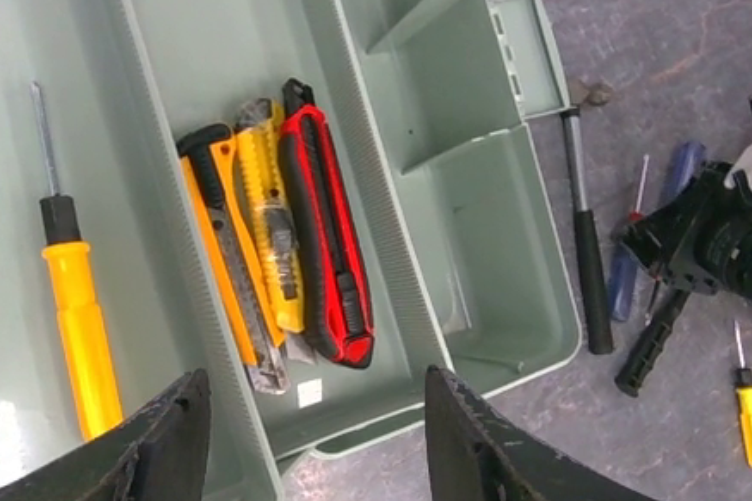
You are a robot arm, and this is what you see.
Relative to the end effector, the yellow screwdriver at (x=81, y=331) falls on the left.
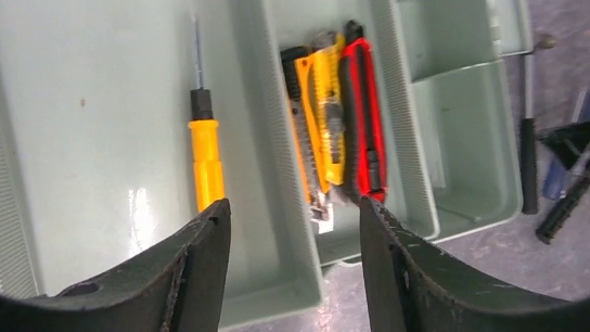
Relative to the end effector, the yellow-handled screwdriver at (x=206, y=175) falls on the left.
